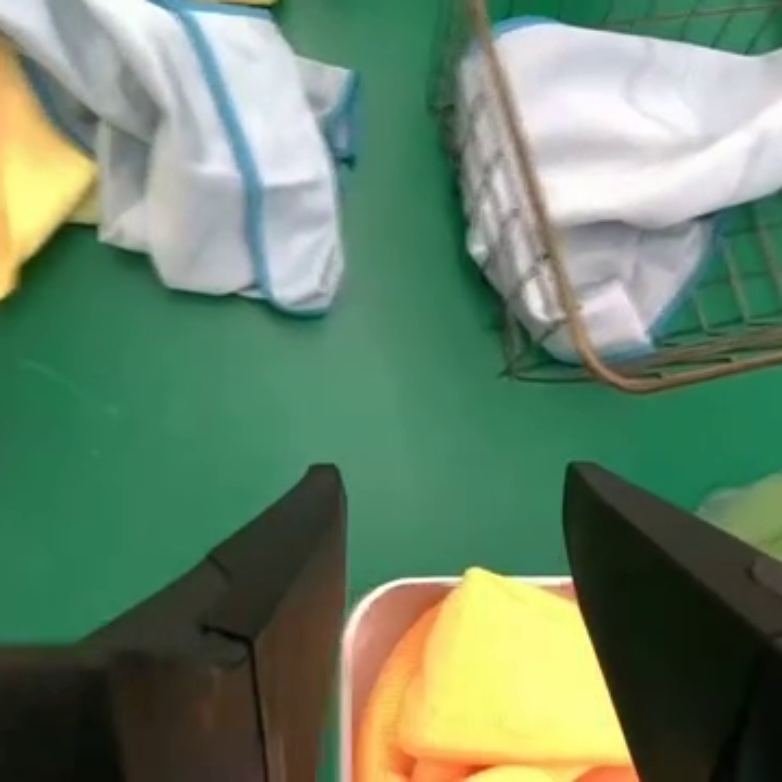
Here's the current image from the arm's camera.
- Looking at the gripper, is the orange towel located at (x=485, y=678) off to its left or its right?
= right
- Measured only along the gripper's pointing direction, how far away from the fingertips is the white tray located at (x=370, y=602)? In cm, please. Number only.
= 11.8
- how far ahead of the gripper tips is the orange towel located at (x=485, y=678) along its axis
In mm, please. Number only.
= 97
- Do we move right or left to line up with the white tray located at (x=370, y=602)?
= left
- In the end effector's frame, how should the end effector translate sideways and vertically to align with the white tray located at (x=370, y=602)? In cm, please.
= left: 1.6 and down: 10.6
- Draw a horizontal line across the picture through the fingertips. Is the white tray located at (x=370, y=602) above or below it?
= below
